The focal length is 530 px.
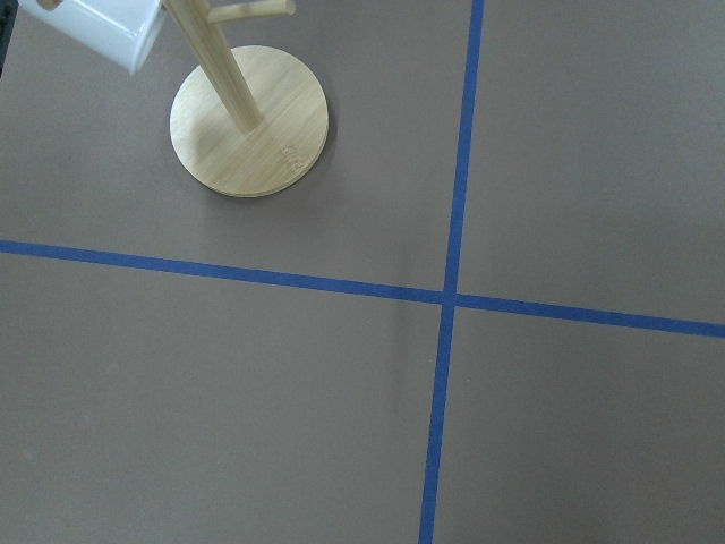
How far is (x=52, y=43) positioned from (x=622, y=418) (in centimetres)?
55.2

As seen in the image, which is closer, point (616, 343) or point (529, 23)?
point (616, 343)

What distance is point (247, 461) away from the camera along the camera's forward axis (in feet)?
1.275

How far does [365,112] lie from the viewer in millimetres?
431

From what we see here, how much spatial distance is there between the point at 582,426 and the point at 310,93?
32.9cm

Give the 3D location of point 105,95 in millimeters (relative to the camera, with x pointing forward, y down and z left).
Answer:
(440, -150, 215)

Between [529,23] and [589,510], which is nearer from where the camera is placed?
[589,510]

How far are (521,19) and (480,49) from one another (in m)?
0.044

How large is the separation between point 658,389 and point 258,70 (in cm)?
39.5

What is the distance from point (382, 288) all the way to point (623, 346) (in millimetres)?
186

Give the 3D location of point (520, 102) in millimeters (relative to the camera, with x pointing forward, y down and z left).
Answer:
(428, -140, -128)

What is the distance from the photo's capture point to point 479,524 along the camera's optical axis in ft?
1.238

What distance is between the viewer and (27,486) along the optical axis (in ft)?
1.280

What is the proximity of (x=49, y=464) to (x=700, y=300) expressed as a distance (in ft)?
1.658

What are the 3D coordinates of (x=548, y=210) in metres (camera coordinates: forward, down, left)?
(0.413, -0.051, -0.146)

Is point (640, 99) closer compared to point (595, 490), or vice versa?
point (595, 490)

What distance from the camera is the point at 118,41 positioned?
292mm

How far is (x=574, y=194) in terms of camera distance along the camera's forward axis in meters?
0.415

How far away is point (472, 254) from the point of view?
0.409 m

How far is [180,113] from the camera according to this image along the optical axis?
425 mm

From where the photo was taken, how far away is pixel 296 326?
0.404m
